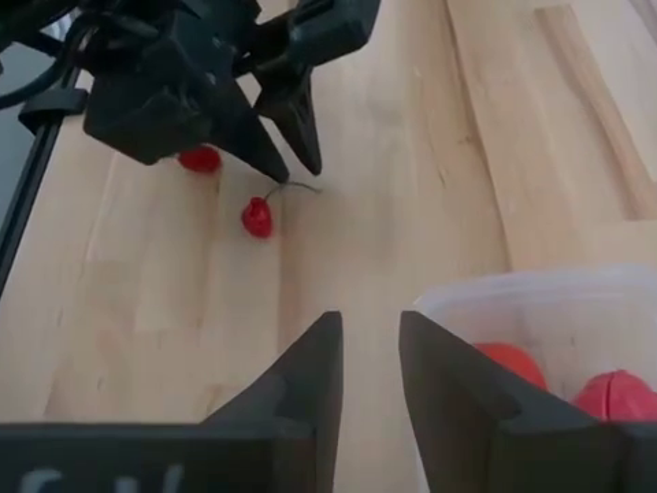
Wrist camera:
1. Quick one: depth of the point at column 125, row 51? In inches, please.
About 7.5 inches
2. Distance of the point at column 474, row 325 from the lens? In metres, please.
About 0.241 metres
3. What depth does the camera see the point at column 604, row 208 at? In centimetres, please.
About 26.2 centimetres
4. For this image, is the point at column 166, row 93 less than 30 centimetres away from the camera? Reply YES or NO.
YES
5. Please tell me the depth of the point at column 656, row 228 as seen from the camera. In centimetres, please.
About 25.1 centimetres
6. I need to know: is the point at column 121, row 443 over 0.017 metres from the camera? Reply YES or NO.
YES
